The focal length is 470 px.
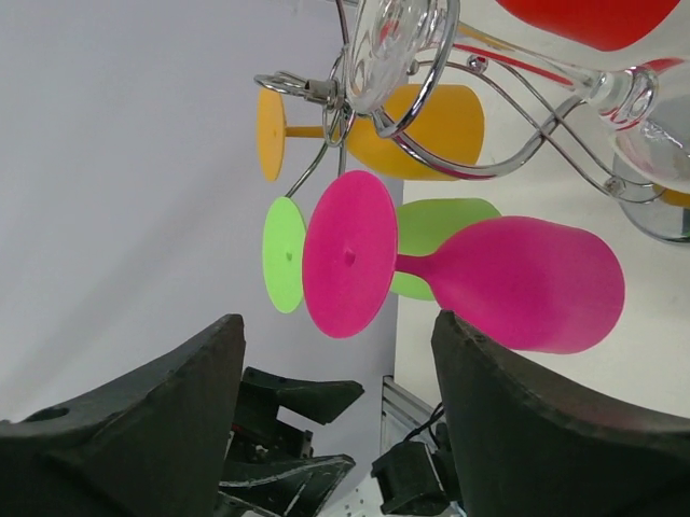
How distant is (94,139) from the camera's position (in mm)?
721

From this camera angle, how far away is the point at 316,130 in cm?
36.2

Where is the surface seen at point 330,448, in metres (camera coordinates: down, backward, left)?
(0.376, -0.913, 0.029)

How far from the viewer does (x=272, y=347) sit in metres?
0.862

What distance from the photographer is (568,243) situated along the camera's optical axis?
246 millimetres

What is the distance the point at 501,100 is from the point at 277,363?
58.3 centimetres

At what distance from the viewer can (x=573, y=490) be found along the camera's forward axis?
6.0 centimetres

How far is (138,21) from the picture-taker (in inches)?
28.80

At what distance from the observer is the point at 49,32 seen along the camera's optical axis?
2.258 ft

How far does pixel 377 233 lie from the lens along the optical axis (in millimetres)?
195

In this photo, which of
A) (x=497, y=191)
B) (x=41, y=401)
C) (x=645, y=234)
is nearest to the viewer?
(x=645, y=234)

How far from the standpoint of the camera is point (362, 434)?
938mm

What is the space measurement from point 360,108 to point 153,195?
0.666 meters

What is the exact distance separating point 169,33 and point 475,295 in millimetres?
732

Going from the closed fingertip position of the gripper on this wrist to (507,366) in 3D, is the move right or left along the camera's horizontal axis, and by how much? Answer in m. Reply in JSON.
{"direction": "right", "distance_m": 0.035}

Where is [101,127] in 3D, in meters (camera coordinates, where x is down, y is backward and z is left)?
(-0.205, -0.724, 0.380)

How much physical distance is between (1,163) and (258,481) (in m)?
0.621

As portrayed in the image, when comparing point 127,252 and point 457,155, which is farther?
point 127,252

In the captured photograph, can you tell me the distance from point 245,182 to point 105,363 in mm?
381

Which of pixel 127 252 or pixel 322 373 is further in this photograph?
pixel 322 373

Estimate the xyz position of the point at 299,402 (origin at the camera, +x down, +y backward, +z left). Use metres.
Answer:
(0.144, -0.463, 0.046)

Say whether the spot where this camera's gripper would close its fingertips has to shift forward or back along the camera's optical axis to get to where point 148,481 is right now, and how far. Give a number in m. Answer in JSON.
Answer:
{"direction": "back", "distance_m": 0.075}

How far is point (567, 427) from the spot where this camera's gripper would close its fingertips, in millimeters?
93

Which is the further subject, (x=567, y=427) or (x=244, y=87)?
(x=244, y=87)

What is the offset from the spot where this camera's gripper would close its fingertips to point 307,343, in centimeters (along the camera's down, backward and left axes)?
(14.3, -73.9, 6.9)

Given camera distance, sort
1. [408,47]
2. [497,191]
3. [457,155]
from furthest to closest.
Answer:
[497,191] → [457,155] → [408,47]

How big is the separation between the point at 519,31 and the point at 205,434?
0.667 m
